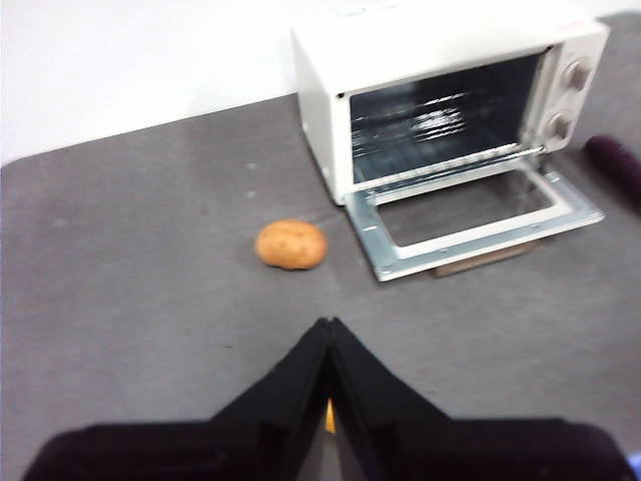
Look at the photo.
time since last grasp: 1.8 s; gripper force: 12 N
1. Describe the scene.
A small white toaster oven stands at the top of the view with its door folded down. An orange-brown, potato-like object lies to the left of the door, and a dark purple object is at the right edge. Dark gripper fingers fill the bottom of the view, with a bit of something yellow showing between them.
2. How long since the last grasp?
1.8 s
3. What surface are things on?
They are on a flat, dark grey surface.
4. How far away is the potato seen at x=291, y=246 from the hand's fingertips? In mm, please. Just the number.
448
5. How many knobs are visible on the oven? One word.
Two
